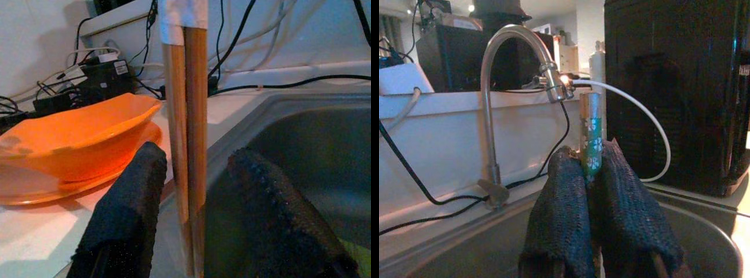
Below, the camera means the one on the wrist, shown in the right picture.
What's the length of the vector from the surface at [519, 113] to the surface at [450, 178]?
Approximately 21.1 cm.
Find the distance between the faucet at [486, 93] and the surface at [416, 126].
Approximately 13.6 cm.
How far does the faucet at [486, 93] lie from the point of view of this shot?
Approximately 45.0 cm.
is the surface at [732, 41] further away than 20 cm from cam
Yes.
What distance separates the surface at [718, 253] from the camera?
Approximately 38.4 cm.
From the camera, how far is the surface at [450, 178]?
Approximately 47.1 cm.
